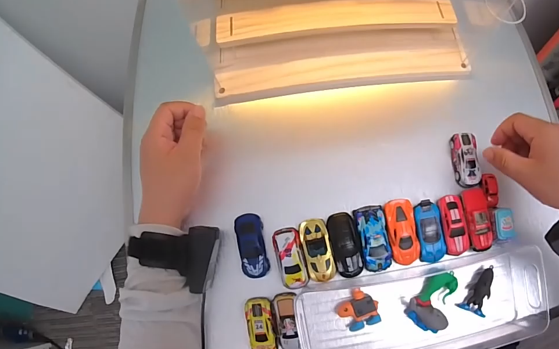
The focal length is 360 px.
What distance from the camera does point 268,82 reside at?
1.396ft

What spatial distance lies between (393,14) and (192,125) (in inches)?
10.35

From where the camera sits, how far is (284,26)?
15.49 inches

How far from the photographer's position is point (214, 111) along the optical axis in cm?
43.6

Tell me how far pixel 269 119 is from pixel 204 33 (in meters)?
0.134

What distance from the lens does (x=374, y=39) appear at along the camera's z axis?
42.0 centimetres

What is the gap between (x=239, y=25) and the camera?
400mm

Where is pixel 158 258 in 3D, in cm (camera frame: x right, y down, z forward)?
(-12.8, 8.3, 34.7)

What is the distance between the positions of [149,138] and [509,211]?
1.313ft

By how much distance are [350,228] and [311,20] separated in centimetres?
24.3

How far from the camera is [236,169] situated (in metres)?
0.421

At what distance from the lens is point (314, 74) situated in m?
0.420

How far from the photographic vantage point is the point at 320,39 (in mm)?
422

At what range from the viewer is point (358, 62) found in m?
0.416

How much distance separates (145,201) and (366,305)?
0.849 feet

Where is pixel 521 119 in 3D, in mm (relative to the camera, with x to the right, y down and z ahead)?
(240, -60, 297)

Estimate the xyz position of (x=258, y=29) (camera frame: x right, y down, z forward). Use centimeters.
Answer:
(-3.0, -16.9, 39.5)
